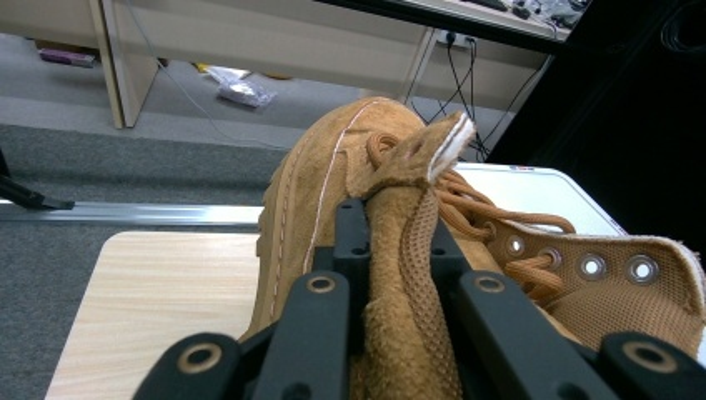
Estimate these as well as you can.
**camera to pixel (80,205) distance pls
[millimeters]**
1091 mm

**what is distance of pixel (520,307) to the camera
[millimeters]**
63 mm

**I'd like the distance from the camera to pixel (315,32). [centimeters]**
133.9 cm

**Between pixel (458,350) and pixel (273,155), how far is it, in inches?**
59.4 in

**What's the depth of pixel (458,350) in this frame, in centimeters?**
6.9 cm

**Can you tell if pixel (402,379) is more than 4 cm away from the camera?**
yes

